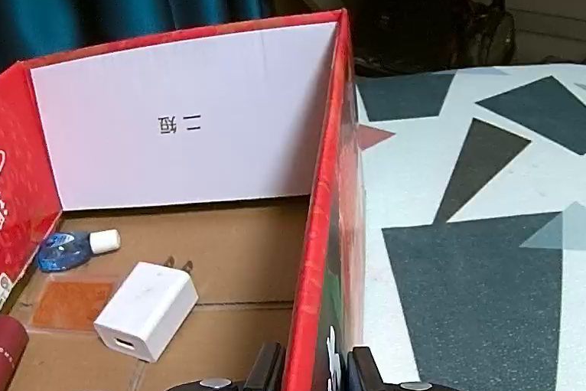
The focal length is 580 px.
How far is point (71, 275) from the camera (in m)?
0.335
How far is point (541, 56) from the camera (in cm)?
102.0
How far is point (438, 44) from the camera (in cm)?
90.7
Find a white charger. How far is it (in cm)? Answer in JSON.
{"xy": [139, 320], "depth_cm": 26.8}
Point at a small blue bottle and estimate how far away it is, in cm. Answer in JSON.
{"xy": [63, 252], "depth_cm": 33.8}
